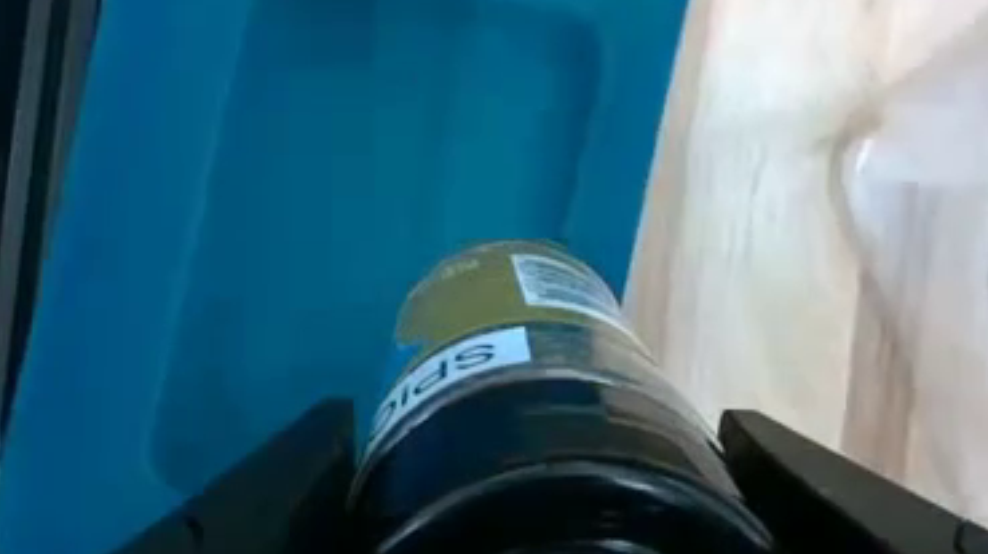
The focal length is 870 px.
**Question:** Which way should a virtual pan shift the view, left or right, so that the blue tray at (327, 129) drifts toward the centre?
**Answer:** left

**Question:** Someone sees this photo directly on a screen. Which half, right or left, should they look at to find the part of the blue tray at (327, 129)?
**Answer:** left

